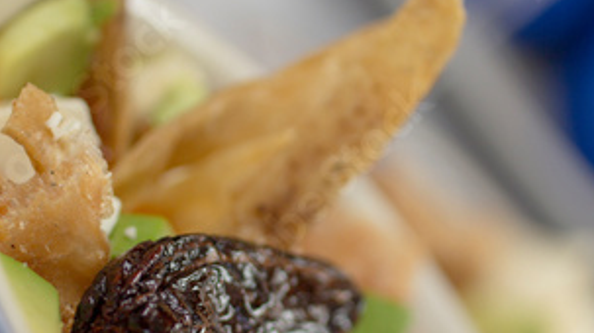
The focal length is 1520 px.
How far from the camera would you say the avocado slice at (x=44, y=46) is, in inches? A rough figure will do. Approximately 10 inches.
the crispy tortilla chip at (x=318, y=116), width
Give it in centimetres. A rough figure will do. Just about 2 centimetres.
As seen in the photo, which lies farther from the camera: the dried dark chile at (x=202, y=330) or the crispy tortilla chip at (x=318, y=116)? The crispy tortilla chip.
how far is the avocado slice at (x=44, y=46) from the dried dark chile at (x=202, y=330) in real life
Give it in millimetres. Roughly 59 millimetres.
